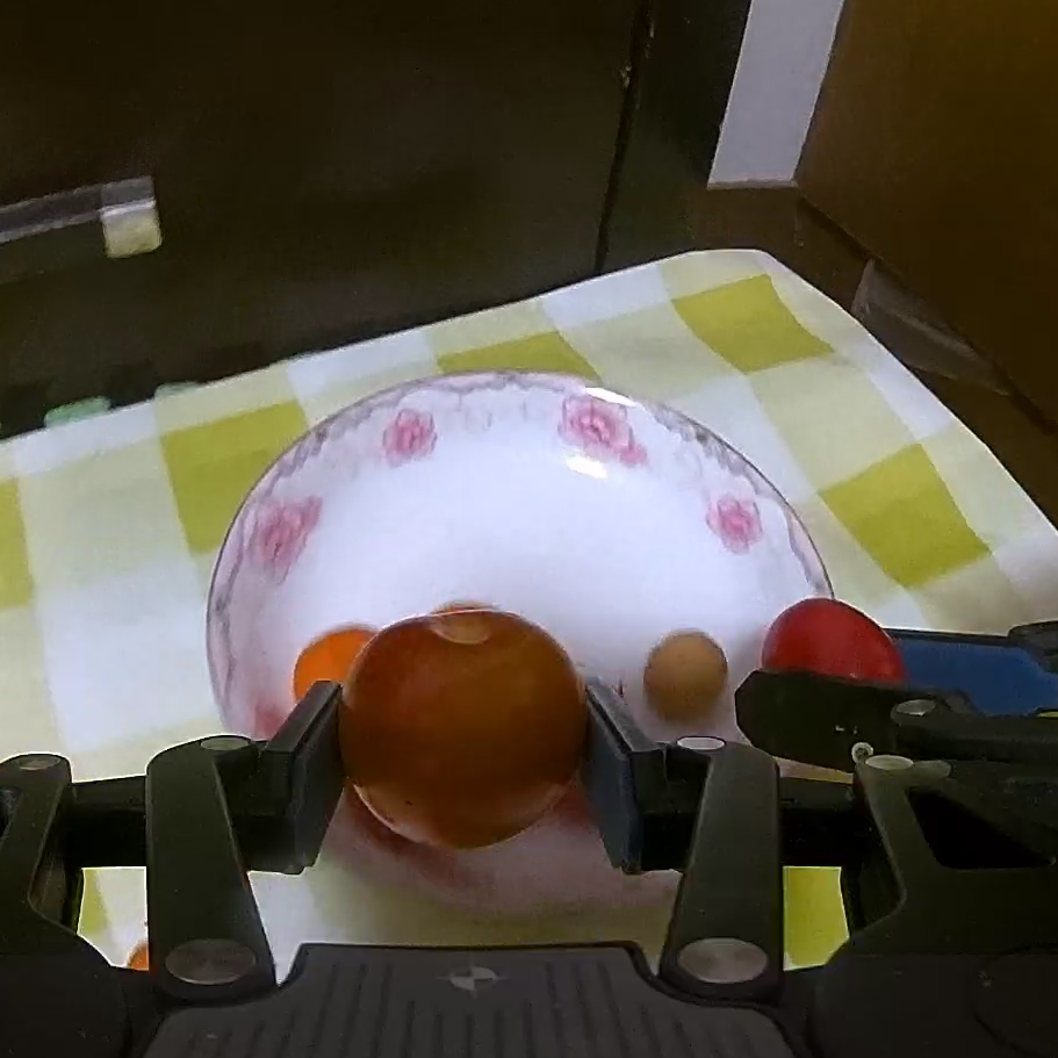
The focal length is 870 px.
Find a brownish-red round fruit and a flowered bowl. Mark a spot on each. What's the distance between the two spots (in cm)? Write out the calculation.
Brownish-red round fruit: pixel (466, 731), depth ≈ 12.4 cm
Flowered bowl: pixel (533, 463), depth ≈ 29.7 cm
Difference across the image ≈ 5.2 cm
Depth difference = 29.7 - 12.4 = 17.3 cm
Straight-line distance = √(difference across the image² + depth difference²) = √(5.2² + 17.3²) = 18.1 cm
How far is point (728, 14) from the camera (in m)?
0.288
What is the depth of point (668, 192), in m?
0.346
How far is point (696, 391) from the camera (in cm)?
33.4
